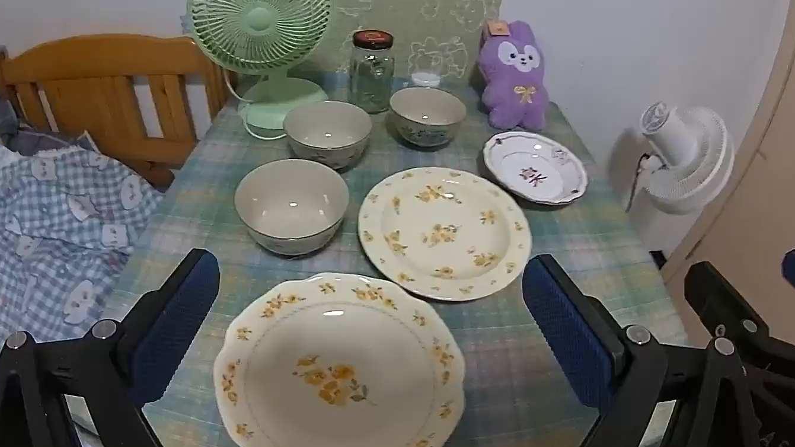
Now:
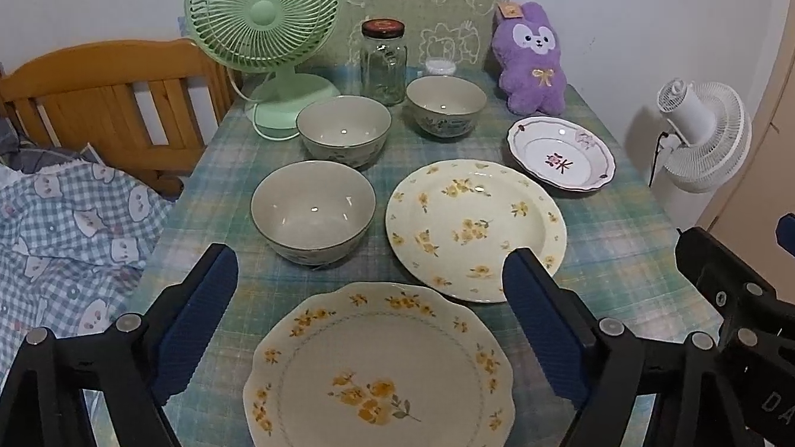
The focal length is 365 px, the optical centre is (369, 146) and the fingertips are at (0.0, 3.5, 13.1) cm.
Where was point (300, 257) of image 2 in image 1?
[277, 246]
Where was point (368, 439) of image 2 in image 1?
[325, 418]
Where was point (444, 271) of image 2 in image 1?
[410, 268]
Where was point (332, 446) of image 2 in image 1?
[291, 421]
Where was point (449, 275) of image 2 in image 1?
[413, 272]
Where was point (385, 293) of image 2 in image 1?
[352, 284]
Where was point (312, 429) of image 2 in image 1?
[274, 404]
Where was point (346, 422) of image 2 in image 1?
[307, 401]
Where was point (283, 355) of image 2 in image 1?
[254, 334]
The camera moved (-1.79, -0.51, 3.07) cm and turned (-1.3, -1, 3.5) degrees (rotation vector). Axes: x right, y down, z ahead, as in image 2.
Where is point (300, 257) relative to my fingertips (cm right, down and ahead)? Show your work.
Same point in image 1: (277, 246)
Lens distortion: small
With the camera's turn undone = (277, 246) rotated by (1.3, 1, -3.5) degrees = (290, 242)
Parallax in y = 242 - 257 = -15 px
Pixels from centre = 242 - 146 = 96 px
Depth = (focal length * move down - pixels from centre * move ahead) / parallax = (365 * (-0.51) - 96 * 3.07) / (-15) = (-186.15 - 294.72) / (-15) = -480.87 / (-15) = 32.1 cm
Right of the camera ~ -6.4 cm
Down from the camera ~ 10.2 cm
Offset = (right, down, depth) - fingertips = (-6.4, 10.2, 32.1) - (0.0, 3.5, 13.1) = (-6.4, 6.7, 19.0) cm
Between the fingers? no
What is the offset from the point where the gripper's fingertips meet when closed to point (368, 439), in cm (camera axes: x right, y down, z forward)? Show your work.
Same point in image 1: (325, 418)
Lens distortion: too large to triangulate
Depth by eye ~ 22.1 cm
Right of the camera ~ -0.1 cm
Down from the camera ~ 23.3 cm
Offset = (right, down, depth) - fingertips = (-0.1, 23.3, 22.1) - (0.0, 3.5, 13.1) = (-0.1, 19.8, 9.0) cm
Between the fingers? no
